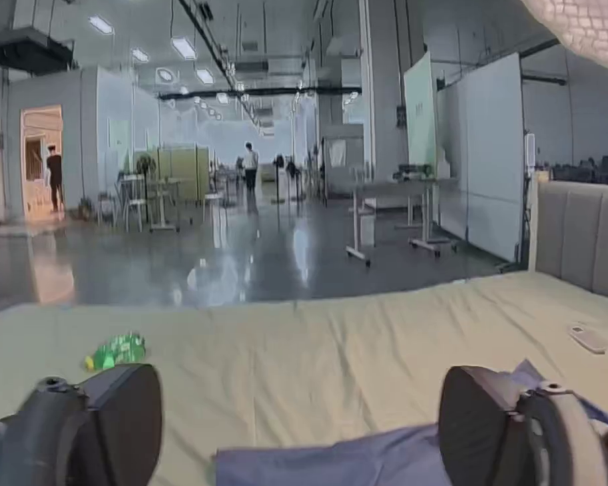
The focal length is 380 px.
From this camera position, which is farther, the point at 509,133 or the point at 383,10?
the point at 383,10

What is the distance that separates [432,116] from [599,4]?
3139 millimetres

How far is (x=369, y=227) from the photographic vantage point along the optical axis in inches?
167.48

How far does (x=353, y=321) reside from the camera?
1.070 metres

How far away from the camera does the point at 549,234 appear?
123.4 cm

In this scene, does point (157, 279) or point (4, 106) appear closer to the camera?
point (157, 279)

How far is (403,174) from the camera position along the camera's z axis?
375.3 cm

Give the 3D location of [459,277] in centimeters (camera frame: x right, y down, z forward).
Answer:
(124.5, 30.0, 288.7)

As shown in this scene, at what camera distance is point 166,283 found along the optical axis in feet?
10.360

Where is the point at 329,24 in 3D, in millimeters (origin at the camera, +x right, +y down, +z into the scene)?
(558, -4569, 7081)

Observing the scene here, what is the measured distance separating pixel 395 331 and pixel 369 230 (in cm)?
331.1

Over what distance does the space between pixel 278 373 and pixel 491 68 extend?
3358mm

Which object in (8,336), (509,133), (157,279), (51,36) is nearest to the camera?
(8,336)

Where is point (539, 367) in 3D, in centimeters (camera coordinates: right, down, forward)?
(51.6, 28.8, 71.6)

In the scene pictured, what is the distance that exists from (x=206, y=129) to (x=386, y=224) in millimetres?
4204

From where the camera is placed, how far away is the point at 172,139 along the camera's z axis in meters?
7.161

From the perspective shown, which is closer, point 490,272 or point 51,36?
point 490,272

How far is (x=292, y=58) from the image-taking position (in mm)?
7722

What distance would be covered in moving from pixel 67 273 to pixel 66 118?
4.463 m

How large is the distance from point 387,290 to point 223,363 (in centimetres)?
209.8

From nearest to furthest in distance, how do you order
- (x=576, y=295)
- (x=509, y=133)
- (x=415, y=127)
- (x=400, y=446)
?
1. (x=400, y=446)
2. (x=576, y=295)
3. (x=509, y=133)
4. (x=415, y=127)

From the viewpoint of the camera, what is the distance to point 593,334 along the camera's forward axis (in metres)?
0.788

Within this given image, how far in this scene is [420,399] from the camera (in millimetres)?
679
